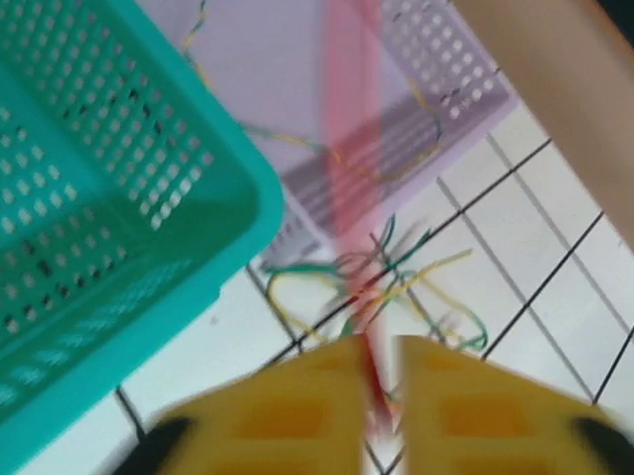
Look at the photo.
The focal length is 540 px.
What is the Euclidean distance from the gripper fingertips to the teal basket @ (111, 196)? Measure in metres.
0.27
